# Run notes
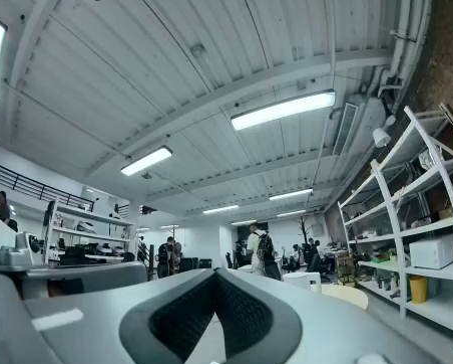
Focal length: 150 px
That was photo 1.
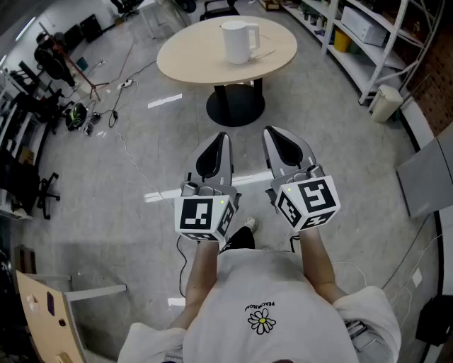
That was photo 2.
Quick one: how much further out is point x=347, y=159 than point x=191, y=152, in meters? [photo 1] 0.43 m
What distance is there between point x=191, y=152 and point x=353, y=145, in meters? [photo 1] 2.93 m
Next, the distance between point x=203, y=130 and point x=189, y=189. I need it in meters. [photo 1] 1.96 m
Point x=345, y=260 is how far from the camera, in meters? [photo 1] 2.67 m
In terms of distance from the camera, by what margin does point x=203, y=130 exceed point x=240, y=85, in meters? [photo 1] 0.77 m
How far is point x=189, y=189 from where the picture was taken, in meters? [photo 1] 3.88 m
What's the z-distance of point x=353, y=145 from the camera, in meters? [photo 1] 2.26 m
